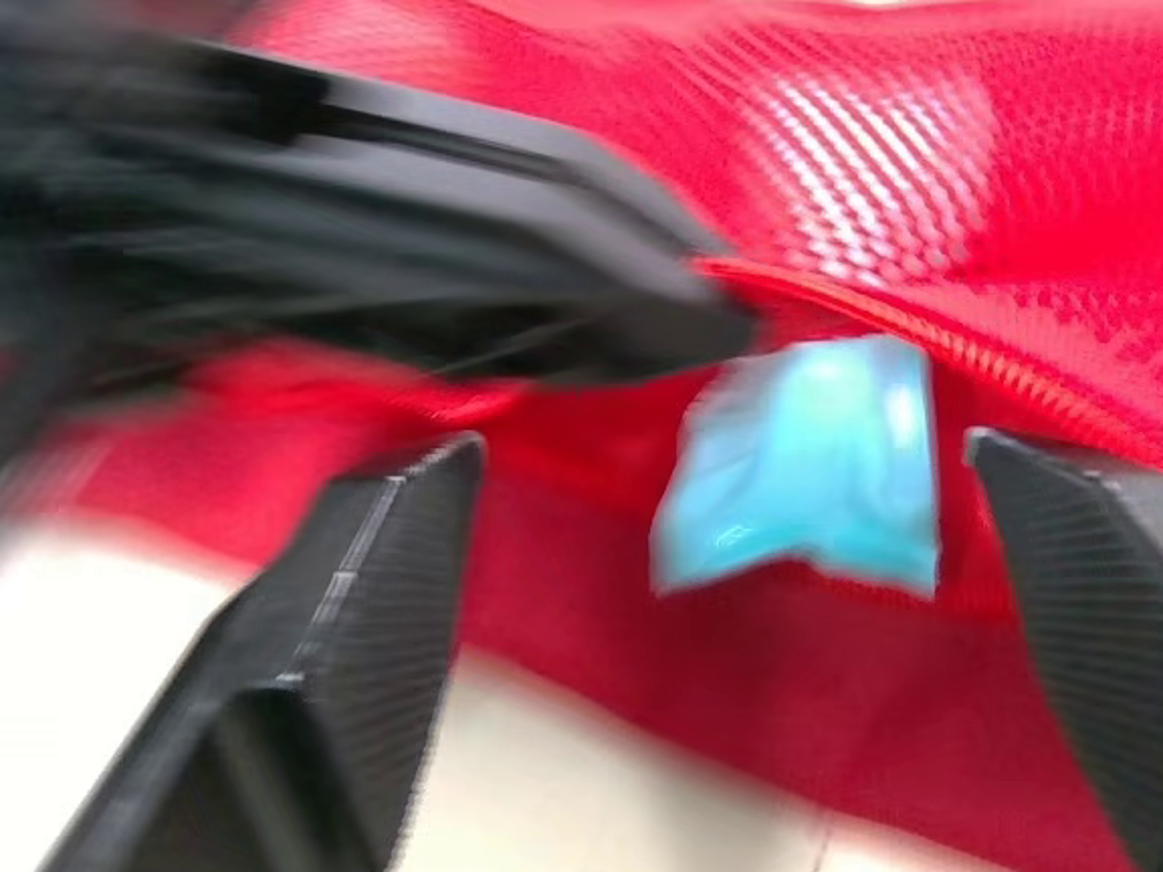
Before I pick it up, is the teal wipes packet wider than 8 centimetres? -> No.
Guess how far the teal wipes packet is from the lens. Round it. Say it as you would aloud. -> Twelve centimetres.
